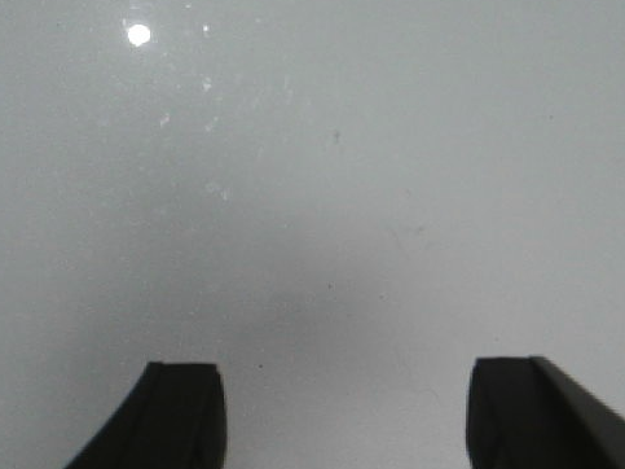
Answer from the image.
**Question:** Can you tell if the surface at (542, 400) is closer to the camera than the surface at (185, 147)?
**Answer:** yep

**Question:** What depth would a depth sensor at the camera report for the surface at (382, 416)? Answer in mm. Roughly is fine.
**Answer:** It's roughly 288 mm from the lens.

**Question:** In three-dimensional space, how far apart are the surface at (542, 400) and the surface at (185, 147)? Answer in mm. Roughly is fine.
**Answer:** roughly 249 mm

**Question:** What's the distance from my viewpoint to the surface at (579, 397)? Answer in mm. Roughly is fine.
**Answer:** Around 93 mm.

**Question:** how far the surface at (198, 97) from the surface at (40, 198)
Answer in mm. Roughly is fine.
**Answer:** That's roughly 90 mm.

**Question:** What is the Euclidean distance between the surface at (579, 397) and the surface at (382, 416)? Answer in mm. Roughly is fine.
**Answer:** Best guess: 204 mm.

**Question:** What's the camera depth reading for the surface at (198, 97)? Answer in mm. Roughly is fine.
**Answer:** Roughly 323 mm from the viewpoint.

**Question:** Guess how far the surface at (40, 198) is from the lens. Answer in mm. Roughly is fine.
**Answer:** The surface at (40, 198) sits about 311 mm away.

